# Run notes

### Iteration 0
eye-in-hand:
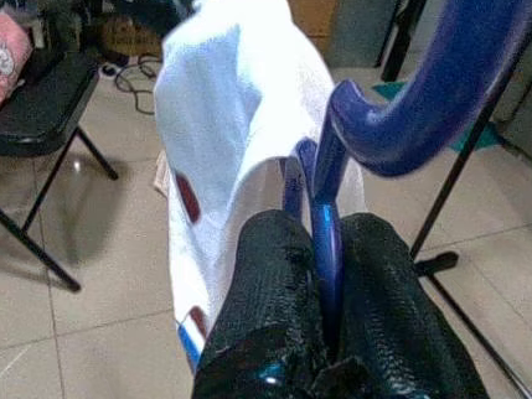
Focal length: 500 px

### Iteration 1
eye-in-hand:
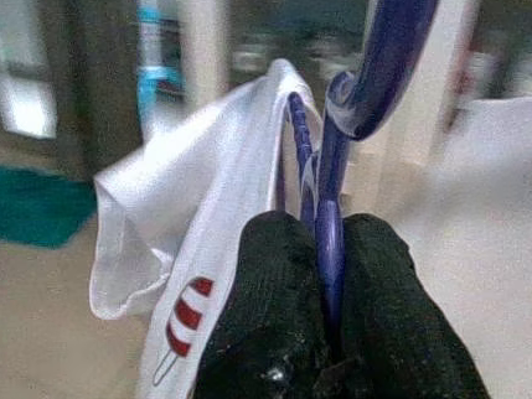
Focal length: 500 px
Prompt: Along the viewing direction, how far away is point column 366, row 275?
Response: Roughly 2.9 inches from the viewpoint.

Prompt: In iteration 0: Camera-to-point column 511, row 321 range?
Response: The depth is 47.6 inches.

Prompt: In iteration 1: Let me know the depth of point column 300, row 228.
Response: 3.4 inches.

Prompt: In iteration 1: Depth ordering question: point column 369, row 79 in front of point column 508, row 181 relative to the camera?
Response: yes

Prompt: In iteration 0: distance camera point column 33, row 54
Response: 42.5 inches from the camera.

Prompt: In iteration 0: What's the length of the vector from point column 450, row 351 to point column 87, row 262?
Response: Straight line: 48.6 inches.

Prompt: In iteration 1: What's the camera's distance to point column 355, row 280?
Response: Looks like 2.9 inches.

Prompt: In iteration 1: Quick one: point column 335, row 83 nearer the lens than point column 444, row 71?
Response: yes

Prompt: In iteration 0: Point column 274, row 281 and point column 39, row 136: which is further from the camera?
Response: Looks like point column 39, row 136.

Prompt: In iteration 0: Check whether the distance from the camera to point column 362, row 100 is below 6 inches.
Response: yes

